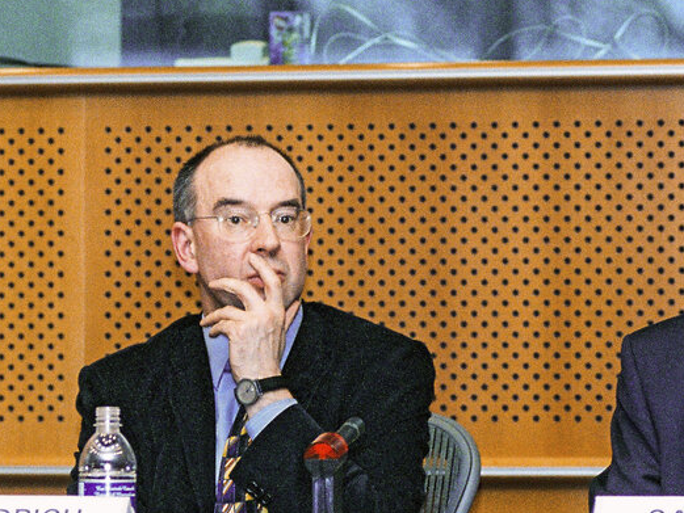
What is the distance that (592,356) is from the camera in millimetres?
7434

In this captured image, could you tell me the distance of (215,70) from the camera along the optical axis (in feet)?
24.9

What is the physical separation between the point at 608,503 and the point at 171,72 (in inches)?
146

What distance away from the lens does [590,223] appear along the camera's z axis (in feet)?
24.5

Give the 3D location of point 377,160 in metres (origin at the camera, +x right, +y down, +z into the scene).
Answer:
(0.07, -0.20, 7.56)

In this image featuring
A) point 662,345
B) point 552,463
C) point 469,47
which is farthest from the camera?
point 469,47

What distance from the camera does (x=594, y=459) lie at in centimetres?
735

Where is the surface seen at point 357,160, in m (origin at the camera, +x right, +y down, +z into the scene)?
(0.03, -0.20, 7.56)

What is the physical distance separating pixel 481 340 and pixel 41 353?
0.92 m

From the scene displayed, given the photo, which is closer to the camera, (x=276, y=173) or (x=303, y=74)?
(x=276, y=173)

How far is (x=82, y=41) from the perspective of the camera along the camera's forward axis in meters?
8.48

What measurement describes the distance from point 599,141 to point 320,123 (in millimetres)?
581

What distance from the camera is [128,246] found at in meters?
7.59

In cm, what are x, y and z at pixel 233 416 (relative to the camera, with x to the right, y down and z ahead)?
(-18, 26, 588)

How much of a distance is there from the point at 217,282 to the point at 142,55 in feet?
21.3

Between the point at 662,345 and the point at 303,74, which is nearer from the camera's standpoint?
the point at 662,345

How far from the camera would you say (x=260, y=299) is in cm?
570

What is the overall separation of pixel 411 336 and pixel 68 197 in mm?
783

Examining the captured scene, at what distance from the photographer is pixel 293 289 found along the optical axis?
5.89 meters

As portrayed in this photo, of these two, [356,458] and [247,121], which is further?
[247,121]

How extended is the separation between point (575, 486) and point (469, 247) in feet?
1.79

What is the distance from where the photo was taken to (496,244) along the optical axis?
750 centimetres

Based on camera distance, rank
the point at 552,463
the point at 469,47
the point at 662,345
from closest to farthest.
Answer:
the point at 662,345 < the point at 552,463 < the point at 469,47
